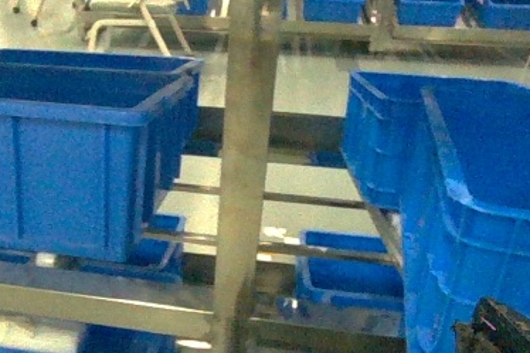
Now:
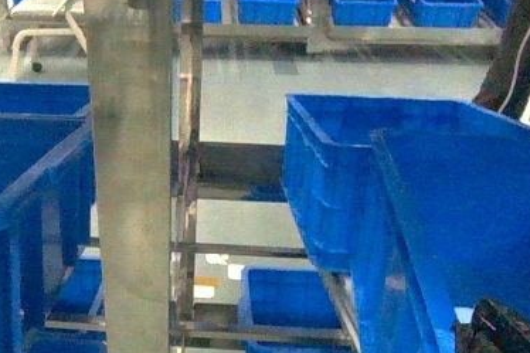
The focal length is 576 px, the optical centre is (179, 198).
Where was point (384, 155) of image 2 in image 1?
[429, 99]
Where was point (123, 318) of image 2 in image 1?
[233, 171]
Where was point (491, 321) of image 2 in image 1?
on the gripper
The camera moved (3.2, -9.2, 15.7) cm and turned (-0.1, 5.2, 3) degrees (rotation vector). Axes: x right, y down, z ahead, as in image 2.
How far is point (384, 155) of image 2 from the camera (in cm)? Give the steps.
Match in image 1: (429, 99)
Lens distortion: small
Without the rotation = (429, 99) rotated by (0.1, -5.2, -3) degrees = (364, 90)
Parallax in y = 90 - 155 = -65 px
Pixels from centre = 90 - 198 = -108 px
Depth = (focal length * move down - pixels from centre * move ahead) / parallax = (576 * (-9.2) - (-108) * 15.7) / (-65) = (-5299.2 - (-1695.6)) / (-65) = -3603.6 / (-65) = 55.4 cm
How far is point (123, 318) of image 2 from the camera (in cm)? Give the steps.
Match in image 1: (233, 171)
Lens distortion: small
Without the rotation = (233, 171) rotated by (0.1, -5.2, -3) degrees = (179, 169)
Parallax in y = 169 - 318 = -149 px
Pixels from centre = 169 - 198 = -29 px
Depth = (focal length * move down - pixels from centre * move ahead) / parallax = (576 * (-9.2) - (-29) * 15.7) / (-149) = (-5299.2 - (-455.3)) / (-149) = -4843.9 / (-149) = 32.5 cm
